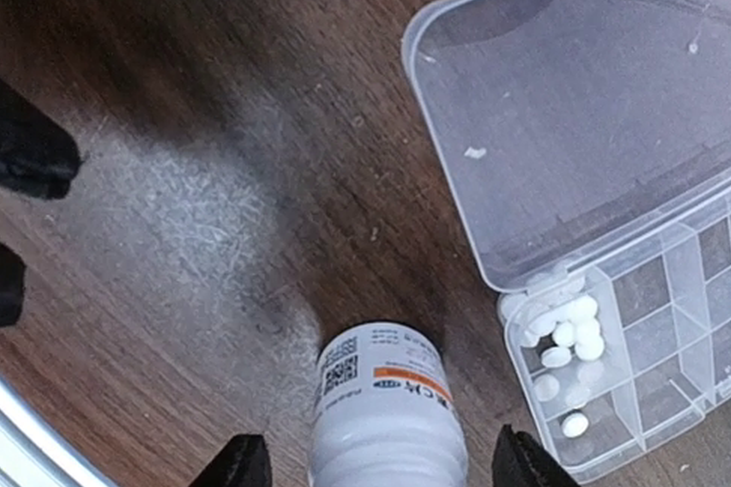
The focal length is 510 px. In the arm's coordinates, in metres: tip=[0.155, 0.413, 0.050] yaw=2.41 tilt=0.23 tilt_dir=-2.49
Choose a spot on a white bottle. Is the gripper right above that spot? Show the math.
White bottle: at (388, 454)
Spot straight below the gripper: (376, 370)
Error right in the picture ≈ 0.001 m
Error up in the picture ≈ 0.011 m (as if seen from straight overhead; perspective puts the point's pixel below the landing spot)
Picture right, in the arm's axes = (cos(yaw), sin(yaw)) = (cos(2.41), sin(2.41)) = (-0.744, 0.668)
Picture up, in the arm's axes = (-sin(yaw), cos(yaw)) = (-0.668, -0.744)
Move = error right * picture right + error up * picture up = 0.001 * (-0.744, 0.668) + 0.011 * (-0.668, -0.744) = (-0.008, -0.008) m
Goal = tip + move = (0.155, 0.413) + (-0.008, -0.008) = (0.147, 0.405) m
Distance to move = sqrt((-0.008)^2 + (-0.008)^2) = 0.011 m
Lined up (within 0.02 m)? 0.011 < 0.02, so yes
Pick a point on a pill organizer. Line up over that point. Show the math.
Pill organizer: at (632, 96)
Spot straight below the gripper: (376, 370)
Error right in the picture ≈ 0.065 m
Error up in the picture ≈ 0.070 m
Picture right, in the arm's axes = (cos(yaw), sin(yaw)) = (cos(2.41), sin(2.41)) = (-0.744, 0.668)
Picture up, in the arm's axes = (-sin(yaw), cos(yaw)) = (-0.668, -0.744)
Move = error right * picture right + error up * picture up = 0.065 * (-0.744, 0.668) + 0.070 * (-0.668, -0.744) = (-0.095, -0.009) m
Goal = tip + move = (0.155, 0.413) + (-0.095, -0.009) = (0.060, 0.404) m
Distance to move = sqrt((-0.095)^2 + (-0.009)^2) = 0.095 m
Lined up already (within 0.02 m)? 0.095 >= 0.02, so no
